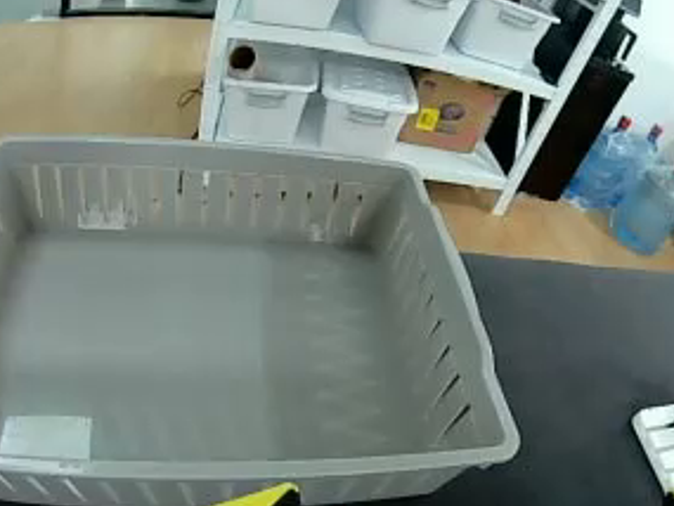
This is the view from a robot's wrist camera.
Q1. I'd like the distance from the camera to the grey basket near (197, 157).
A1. 1.2 feet

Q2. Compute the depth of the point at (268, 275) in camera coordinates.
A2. 1.3 feet

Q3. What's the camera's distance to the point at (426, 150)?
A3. 6.1 feet

